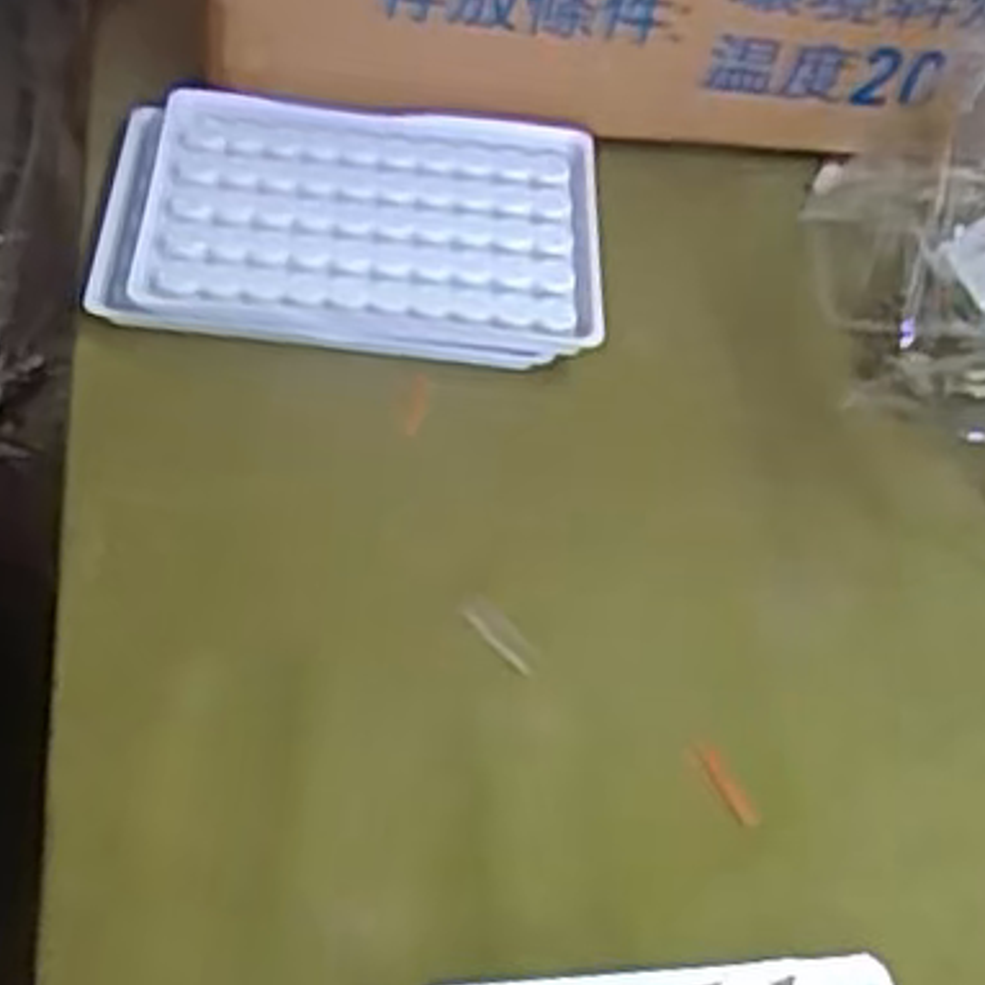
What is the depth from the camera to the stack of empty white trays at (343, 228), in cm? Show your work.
Edge pixels: (102, 204), (600, 257)
Actual size across the line of sight ≈ 14.6 cm
Apparent size = √((600 − 102)² + (257 − 204)²) = 501 px
Focal length ≈ 1610 px
Depth = focal length × actual size ÷ apparent size = 1610 × 14.6 ÷ 501 = 46.9 cm
